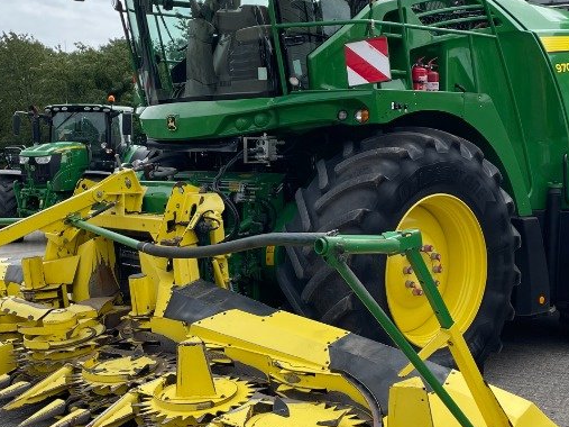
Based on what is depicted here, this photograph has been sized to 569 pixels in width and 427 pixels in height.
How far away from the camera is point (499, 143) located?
591 cm

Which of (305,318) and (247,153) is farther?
(247,153)

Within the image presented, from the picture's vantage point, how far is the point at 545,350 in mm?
6883

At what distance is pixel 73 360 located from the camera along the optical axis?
4.43 m

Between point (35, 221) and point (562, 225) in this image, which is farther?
point (562, 225)

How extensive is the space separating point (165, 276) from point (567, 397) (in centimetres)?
268

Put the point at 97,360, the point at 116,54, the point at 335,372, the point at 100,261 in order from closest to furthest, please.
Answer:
the point at 335,372 → the point at 97,360 → the point at 100,261 → the point at 116,54

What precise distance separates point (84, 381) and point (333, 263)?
1.91 meters

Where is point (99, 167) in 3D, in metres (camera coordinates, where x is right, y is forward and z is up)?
(-3.26, 15.30, 0.80)

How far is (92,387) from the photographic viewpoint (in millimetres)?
4006

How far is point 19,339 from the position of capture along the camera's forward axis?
4.63 metres

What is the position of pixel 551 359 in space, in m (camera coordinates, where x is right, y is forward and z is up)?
(1.99, 6.55, -1.09)

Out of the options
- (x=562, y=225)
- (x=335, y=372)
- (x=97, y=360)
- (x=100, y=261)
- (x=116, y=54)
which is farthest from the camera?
(x=116, y=54)

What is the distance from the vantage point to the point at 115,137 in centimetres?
1584

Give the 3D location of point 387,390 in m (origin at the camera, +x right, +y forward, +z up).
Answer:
(0.40, 3.42, -0.69)

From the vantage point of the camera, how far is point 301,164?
5622mm

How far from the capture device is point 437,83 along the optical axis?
584cm

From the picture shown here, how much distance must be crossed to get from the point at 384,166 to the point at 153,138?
190 centimetres

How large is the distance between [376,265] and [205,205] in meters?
0.99

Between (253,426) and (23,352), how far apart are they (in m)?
1.72

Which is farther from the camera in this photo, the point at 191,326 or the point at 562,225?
the point at 562,225

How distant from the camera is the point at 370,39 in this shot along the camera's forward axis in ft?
17.0

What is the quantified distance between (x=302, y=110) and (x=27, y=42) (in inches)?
1320
